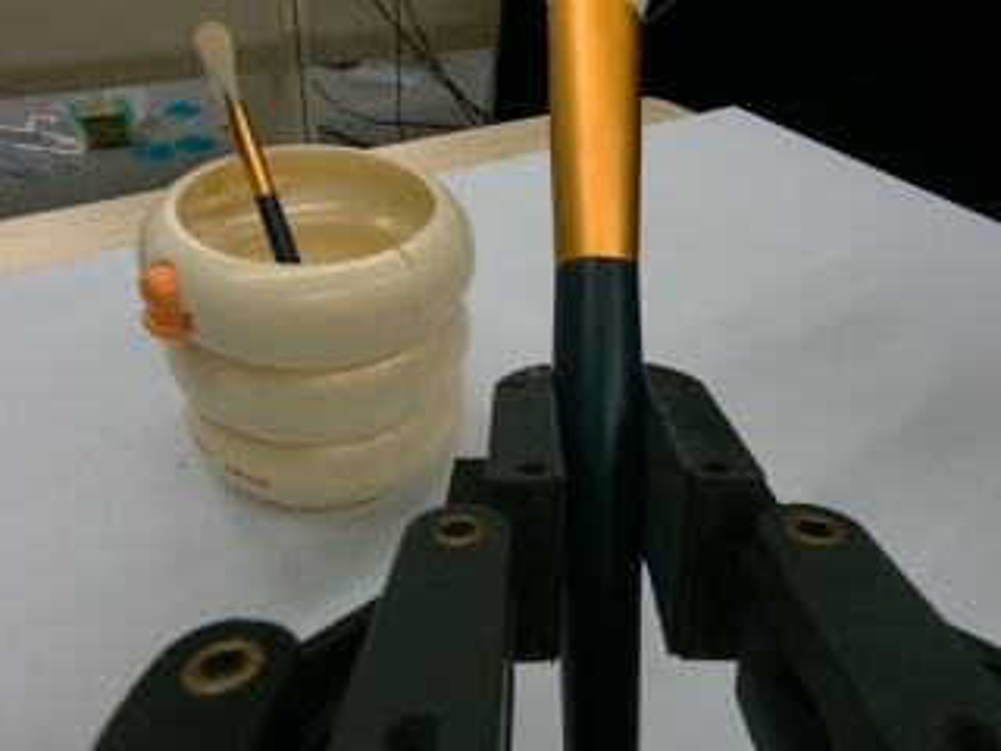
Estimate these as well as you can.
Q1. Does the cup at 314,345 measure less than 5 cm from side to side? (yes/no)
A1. No.

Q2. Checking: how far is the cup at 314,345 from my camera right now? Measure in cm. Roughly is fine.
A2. 19 cm.

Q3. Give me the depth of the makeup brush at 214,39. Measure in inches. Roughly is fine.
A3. 8 in.

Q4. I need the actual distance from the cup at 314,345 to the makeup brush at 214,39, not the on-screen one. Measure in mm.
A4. 110 mm.

